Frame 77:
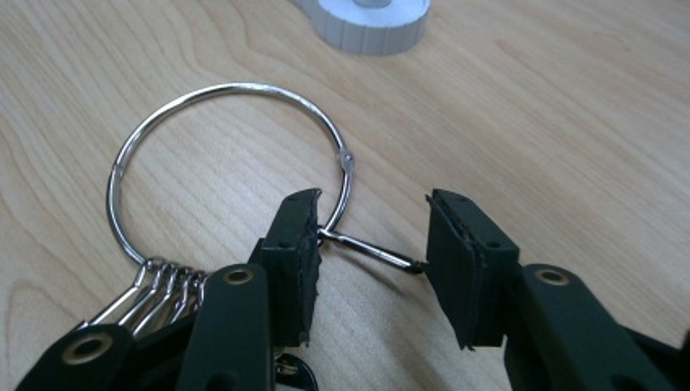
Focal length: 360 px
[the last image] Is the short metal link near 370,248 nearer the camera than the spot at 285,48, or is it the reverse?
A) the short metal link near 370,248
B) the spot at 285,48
A
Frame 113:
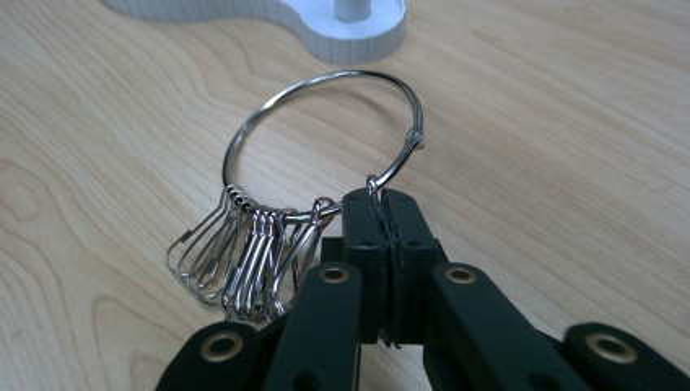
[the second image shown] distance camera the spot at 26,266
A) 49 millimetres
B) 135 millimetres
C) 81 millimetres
B
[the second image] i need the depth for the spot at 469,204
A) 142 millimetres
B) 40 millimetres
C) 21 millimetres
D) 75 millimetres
A
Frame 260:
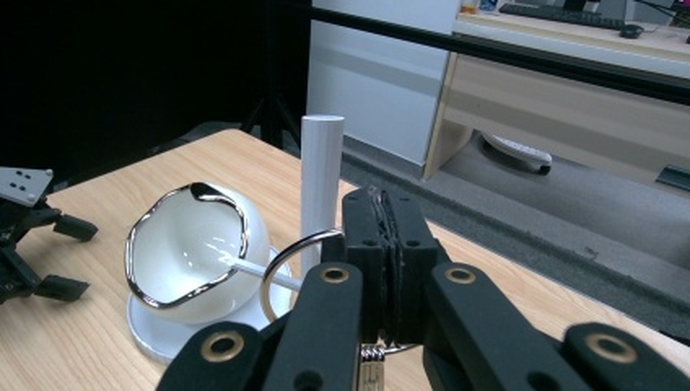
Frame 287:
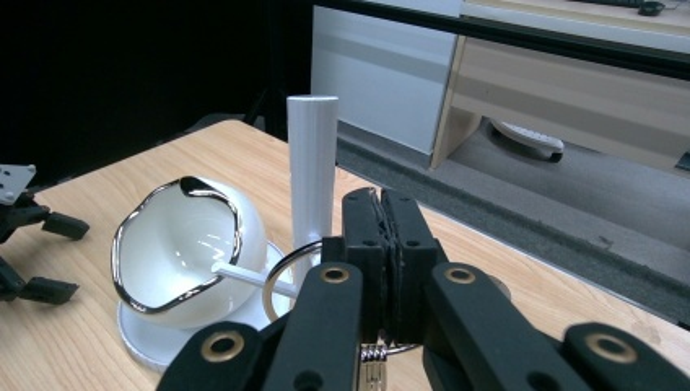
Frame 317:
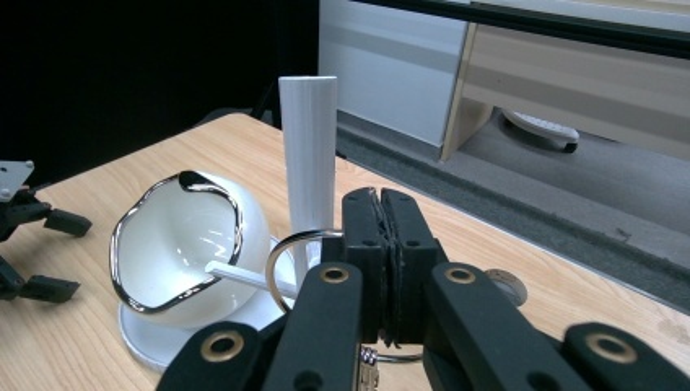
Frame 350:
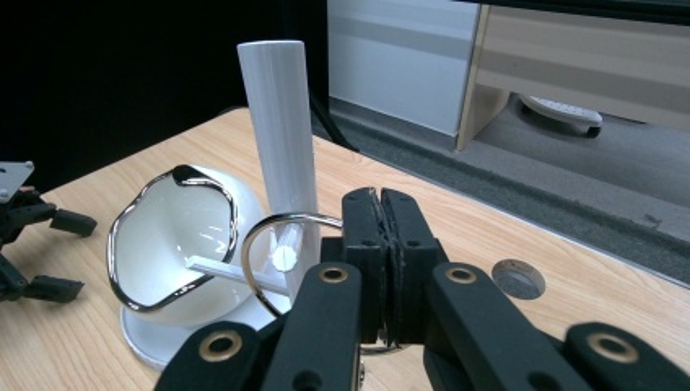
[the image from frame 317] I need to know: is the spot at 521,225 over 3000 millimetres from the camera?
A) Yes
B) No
B
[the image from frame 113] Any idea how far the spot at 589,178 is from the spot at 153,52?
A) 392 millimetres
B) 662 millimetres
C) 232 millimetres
C
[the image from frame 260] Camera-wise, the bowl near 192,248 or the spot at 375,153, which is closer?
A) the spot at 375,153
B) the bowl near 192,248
B
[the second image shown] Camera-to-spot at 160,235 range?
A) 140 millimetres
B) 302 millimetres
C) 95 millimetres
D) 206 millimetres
A
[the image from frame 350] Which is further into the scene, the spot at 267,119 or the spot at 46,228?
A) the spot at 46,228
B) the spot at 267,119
A
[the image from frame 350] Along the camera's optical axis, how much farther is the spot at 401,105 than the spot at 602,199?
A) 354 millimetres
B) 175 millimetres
A
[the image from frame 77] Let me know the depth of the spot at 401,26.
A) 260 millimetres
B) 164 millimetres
B
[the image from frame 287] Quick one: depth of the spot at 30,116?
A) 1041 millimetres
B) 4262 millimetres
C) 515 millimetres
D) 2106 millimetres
A
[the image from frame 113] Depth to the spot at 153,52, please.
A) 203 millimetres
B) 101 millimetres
A
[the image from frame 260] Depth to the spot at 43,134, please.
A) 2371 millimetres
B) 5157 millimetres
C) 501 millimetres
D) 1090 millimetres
D
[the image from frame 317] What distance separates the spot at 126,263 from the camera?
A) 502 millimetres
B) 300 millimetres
B
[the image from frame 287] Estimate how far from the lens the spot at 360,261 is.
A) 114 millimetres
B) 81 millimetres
B
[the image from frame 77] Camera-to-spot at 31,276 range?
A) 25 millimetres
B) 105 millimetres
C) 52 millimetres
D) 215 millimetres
B
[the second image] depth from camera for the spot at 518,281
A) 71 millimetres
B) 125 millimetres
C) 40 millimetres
B
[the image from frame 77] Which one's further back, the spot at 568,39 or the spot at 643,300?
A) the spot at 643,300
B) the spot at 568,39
B
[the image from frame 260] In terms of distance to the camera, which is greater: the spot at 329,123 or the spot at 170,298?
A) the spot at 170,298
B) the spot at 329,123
A
